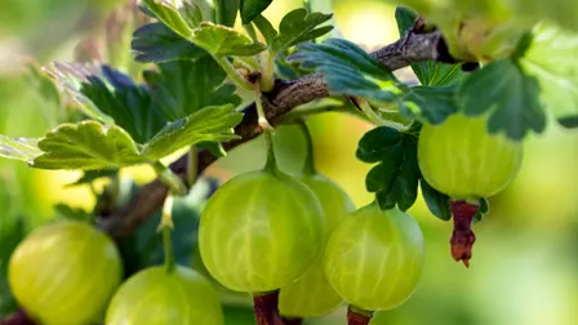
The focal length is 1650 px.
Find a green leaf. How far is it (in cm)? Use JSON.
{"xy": [114, 142], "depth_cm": 17.6}
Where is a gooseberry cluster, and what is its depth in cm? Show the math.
Pixel: (259, 262)
Endpoints: (35, 324), (515, 173)
Size in the image = √((515 - 35)² + (324 - 173)²) = 503 px
True size ≈ 5.7 cm
Depth = focal length × true size / size in the image = 1650 × 5.7 / 503 = 18.7 cm
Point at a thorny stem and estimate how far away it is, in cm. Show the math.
Pixel: (275, 115)
Endpoints: (99, 221), (432, 30)
Size in the image = √((432 - 99)² + (221 - 30)²) = 384 px
True size ≈ 4.3 cm
Depth = focal length × true size / size in the image = 1650 × 4.3 / 384 = 18.5 cm
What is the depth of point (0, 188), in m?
0.235
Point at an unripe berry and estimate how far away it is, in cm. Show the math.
Pixel: (314, 279)
Endpoints: (303, 317), (332, 181)
Size in the image = √((332 - 303)² + (317 - 181)²) = 139 px
True size ≈ 1.7 cm
Depth = focal length × true size / size in the image = 1650 × 1.7 / 139 = 20.2 cm
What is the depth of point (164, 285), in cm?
19.2
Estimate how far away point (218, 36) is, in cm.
17.3
